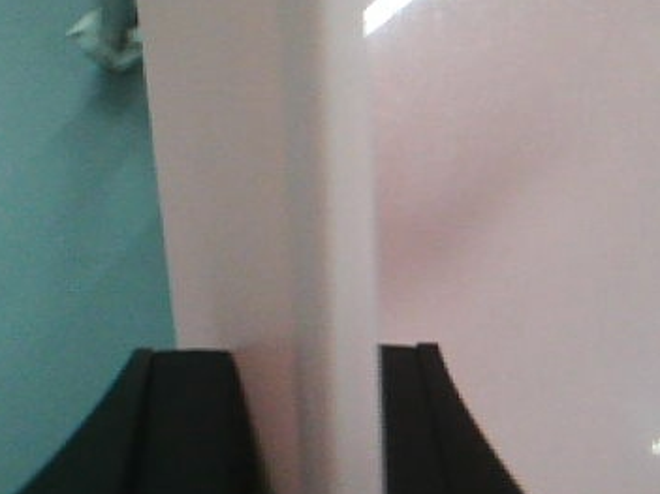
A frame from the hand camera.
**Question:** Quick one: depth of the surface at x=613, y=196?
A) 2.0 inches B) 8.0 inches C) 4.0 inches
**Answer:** B

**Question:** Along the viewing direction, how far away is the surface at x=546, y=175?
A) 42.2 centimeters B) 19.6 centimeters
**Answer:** B

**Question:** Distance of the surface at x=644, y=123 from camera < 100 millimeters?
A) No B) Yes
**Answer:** A

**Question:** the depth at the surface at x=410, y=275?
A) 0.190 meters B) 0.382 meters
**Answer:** A

